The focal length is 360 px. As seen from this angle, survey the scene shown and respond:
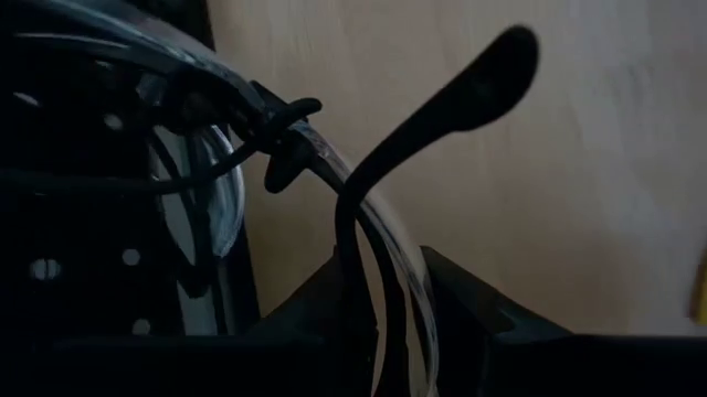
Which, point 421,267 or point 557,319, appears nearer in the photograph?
point 421,267

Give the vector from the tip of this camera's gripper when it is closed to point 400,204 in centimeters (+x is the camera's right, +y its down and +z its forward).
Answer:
(1.1, -1.8, 5.7)

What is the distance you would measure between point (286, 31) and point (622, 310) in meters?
0.199

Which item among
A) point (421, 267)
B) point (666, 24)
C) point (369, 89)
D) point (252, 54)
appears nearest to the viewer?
point (421, 267)

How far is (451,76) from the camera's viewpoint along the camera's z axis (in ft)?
0.513

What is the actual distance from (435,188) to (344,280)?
90 mm

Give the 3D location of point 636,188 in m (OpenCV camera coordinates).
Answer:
(0.103, -0.005, 0.130)

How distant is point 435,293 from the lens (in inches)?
3.44

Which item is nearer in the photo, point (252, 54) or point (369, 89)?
point (369, 89)

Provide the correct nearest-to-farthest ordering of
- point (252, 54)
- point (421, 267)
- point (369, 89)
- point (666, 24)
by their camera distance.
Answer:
point (421, 267), point (666, 24), point (369, 89), point (252, 54)

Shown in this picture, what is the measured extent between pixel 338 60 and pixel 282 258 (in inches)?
4.06

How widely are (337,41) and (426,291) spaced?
13.8cm

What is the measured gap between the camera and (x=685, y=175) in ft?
0.407

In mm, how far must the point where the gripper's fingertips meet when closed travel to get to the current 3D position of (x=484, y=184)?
66

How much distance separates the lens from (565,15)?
13.8 centimetres

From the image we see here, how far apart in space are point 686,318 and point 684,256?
0.022 m

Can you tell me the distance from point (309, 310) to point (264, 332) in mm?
11

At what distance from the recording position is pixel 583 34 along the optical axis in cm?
13.6

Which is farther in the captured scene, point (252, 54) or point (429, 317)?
point (252, 54)

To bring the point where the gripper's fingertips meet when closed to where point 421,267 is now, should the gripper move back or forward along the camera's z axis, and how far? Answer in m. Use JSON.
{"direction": "back", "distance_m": 0.019}

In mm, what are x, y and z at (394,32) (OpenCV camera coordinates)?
(18, -79, 167)

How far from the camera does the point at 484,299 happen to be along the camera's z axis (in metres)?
0.071

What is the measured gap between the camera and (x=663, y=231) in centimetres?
12.7

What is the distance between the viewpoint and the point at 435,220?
0.524ft

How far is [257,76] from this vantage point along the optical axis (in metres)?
0.199

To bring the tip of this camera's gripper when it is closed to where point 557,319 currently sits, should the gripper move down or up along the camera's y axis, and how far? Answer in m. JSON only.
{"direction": "down", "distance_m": 0.028}

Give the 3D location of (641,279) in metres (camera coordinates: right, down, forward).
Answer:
(0.104, 0.029, 0.129)
